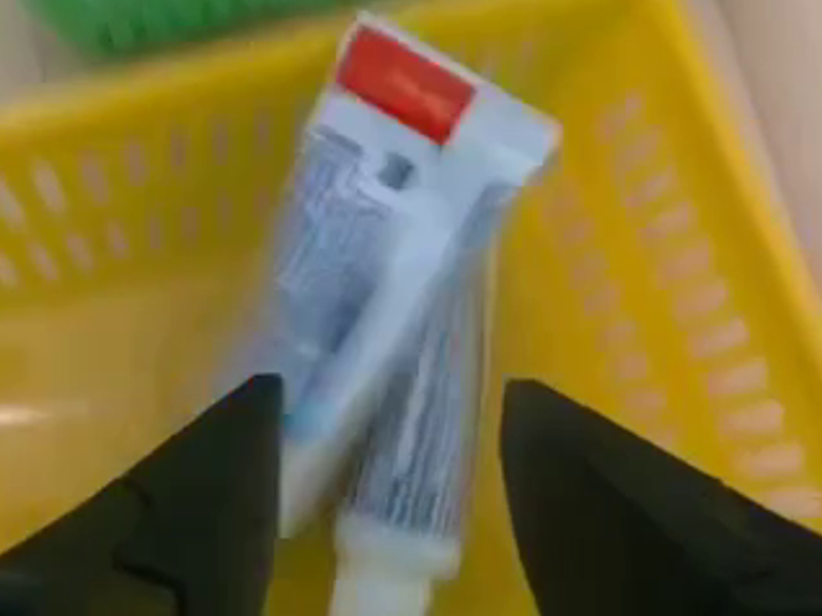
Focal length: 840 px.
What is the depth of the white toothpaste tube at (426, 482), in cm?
14.2
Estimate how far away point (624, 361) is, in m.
0.159
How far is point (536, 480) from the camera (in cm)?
9.2
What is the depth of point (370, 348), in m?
0.141
